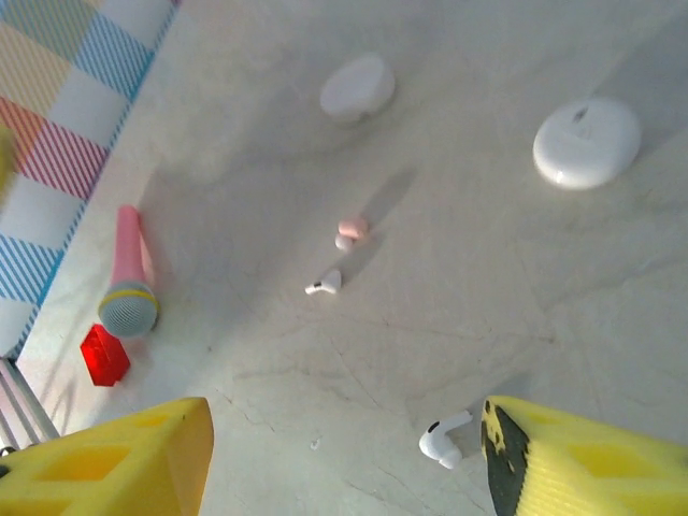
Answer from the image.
Aligning the claw with the white earbud near x=435, y=443 in the gripper frame takes 49 mm right and 111 mm down.
From the viewpoint of this photo, the white earbud near x=435, y=443 is 220 mm away.
